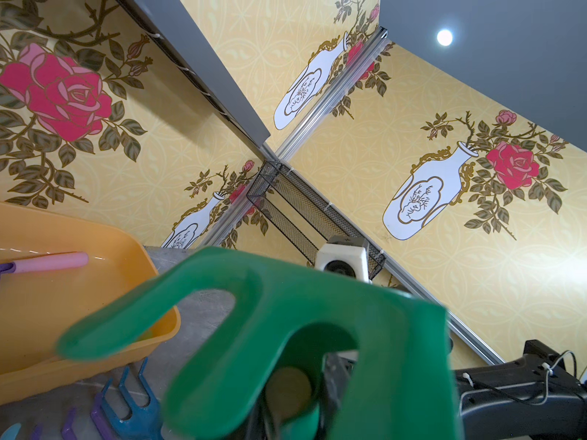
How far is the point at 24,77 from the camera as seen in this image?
0.970 feet

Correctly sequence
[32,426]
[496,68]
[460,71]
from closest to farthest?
1. [32,426]
2. [496,68]
3. [460,71]

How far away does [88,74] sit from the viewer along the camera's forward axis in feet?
1.124

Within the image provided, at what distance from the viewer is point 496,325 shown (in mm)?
644

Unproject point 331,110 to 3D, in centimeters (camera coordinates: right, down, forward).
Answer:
(13.0, -35.5, 84.2)

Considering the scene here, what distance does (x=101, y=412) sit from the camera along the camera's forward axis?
0.301 meters

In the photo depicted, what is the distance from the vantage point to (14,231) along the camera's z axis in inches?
13.57

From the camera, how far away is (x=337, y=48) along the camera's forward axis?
2.381ft

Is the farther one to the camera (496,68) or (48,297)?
(496,68)

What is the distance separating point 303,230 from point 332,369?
2.364ft

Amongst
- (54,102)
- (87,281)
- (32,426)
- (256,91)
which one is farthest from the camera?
(256,91)

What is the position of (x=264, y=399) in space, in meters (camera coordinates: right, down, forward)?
(-0.009, 0.053, 0.080)

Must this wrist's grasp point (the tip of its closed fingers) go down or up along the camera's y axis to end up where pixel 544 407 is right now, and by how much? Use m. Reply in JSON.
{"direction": "down", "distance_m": 0.114}

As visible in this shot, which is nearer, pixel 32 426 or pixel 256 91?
pixel 32 426

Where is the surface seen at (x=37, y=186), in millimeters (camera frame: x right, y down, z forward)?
(-412, -51, 381)

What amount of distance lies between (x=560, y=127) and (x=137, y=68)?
38.69 inches

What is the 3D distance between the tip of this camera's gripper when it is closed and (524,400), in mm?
281

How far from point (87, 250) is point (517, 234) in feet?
3.209

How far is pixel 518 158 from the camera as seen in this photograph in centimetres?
68.3

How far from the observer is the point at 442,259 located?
27.39 inches

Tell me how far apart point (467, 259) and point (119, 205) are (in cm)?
87.1

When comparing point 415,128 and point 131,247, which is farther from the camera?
point 415,128

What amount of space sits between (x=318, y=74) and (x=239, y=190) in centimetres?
42.1

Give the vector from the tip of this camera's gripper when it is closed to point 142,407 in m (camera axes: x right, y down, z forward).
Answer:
(-0.206, 0.194, 0.242)

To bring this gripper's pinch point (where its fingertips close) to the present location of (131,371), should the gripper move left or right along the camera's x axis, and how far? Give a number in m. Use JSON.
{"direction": "left", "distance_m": 0.241}

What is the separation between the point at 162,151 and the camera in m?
0.512

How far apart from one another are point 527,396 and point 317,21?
28.75 inches
